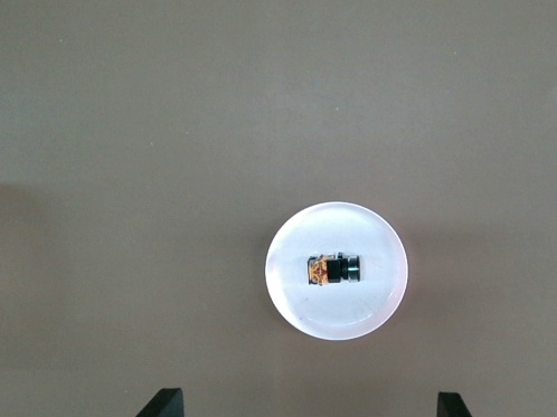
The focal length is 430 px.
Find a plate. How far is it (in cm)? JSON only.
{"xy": [333, 311], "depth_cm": 58.9}
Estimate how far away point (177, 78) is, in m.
0.543
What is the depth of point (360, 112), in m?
0.549
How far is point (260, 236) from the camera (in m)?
0.576
